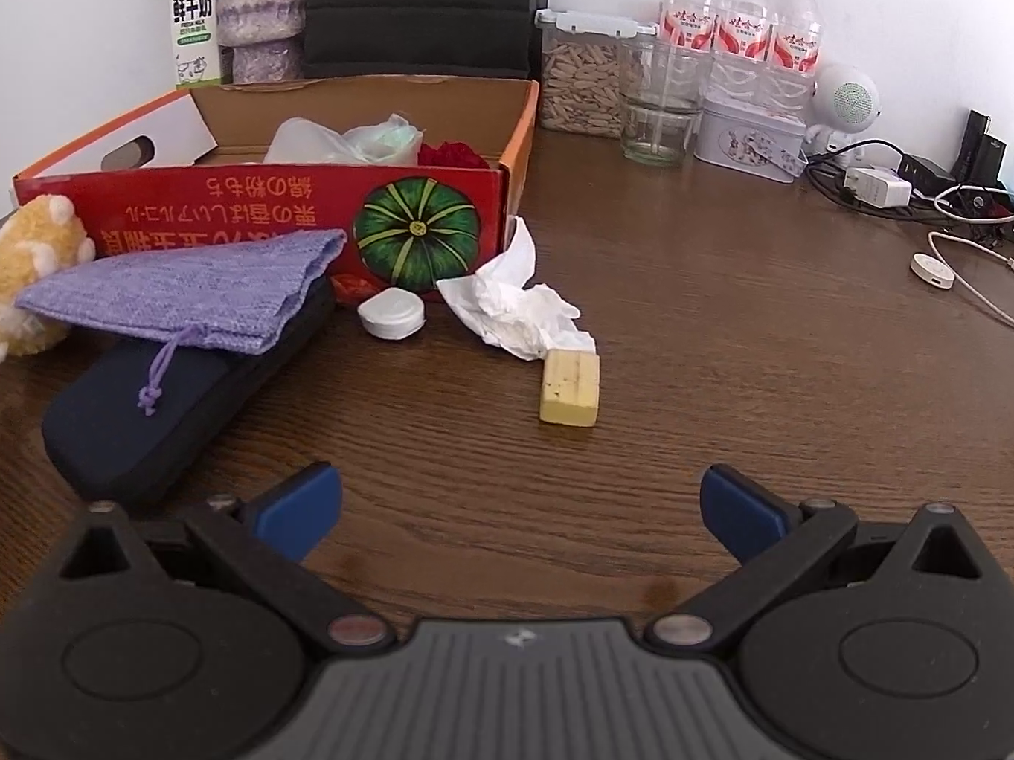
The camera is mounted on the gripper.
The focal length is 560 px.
> If a robot asked for the item further right, in the camera's view, chose wrongly, which did it take, the purple drawstring pouch or the pale yellow block at pixel column 573, row 372?
The purple drawstring pouch
> When shrinking the frame from the right edge only, which survives the crop longest, the purple drawstring pouch or the pale yellow block at pixel column 573, row 372?
The purple drawstring pouch
